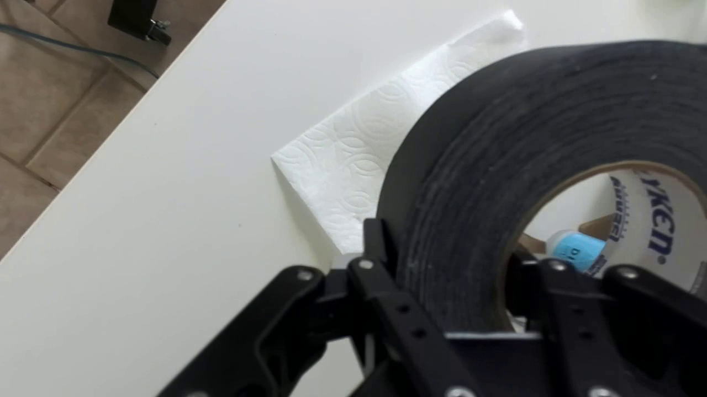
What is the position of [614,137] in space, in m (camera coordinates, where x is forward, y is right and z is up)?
(0.117, 0.074, 0.018)

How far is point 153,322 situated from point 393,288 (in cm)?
32.9

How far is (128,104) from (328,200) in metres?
0.821

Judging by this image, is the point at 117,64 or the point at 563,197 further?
the point at 117,64

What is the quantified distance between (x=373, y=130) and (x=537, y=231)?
0.771 ft

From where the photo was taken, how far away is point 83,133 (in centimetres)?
95.8

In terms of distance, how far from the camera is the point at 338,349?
420 millimetres

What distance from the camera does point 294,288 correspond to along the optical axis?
11.2 centimetres

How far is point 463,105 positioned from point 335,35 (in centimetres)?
25.8

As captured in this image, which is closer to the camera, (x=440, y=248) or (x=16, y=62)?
(x=440, y=248)

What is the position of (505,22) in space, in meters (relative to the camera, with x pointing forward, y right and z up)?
(0.395, 0.145, 0.174)

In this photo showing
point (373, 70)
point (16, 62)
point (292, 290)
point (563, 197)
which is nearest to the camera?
point (292, 290)

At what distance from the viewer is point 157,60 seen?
3.140ft

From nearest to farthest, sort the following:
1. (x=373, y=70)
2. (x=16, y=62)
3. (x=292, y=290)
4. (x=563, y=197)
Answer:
1. (x=292, y=290)
2. (x=373, y=70)
3. (x=563, y=197)
4. (x=16, y=62)

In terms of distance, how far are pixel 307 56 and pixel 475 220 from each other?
274 mm

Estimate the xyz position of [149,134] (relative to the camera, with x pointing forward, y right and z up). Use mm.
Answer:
(329, -168, 54)

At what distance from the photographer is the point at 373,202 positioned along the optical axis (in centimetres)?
39.3

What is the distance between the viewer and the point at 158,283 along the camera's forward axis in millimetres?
357

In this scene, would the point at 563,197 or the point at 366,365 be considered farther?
the point at 563,197

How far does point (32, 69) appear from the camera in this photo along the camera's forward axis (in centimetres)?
90.2

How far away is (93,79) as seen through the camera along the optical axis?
3.081 feet

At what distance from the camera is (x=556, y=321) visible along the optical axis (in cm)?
9.2

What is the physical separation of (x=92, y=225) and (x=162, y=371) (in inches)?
5.90
